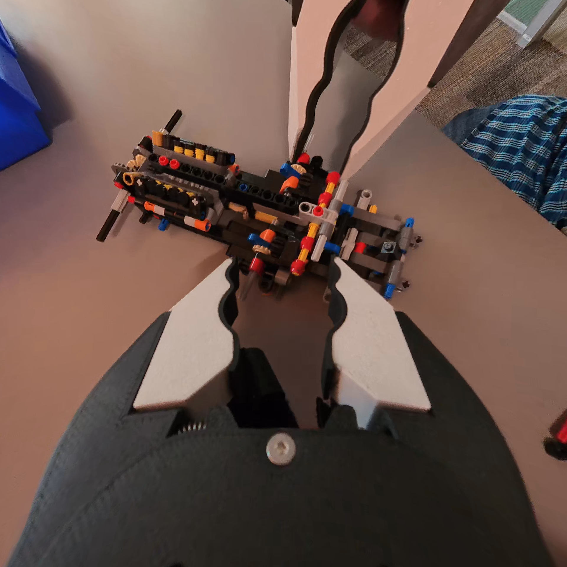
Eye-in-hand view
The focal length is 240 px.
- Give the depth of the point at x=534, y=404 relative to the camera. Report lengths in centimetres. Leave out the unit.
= 14
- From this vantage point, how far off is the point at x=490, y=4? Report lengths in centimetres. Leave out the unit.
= 10
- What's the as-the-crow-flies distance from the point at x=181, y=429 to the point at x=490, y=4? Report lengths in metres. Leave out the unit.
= 0.19
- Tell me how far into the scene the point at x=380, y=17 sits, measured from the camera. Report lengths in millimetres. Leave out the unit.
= 139
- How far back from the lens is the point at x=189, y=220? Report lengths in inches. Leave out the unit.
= 6
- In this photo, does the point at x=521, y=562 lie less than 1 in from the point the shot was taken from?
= nope
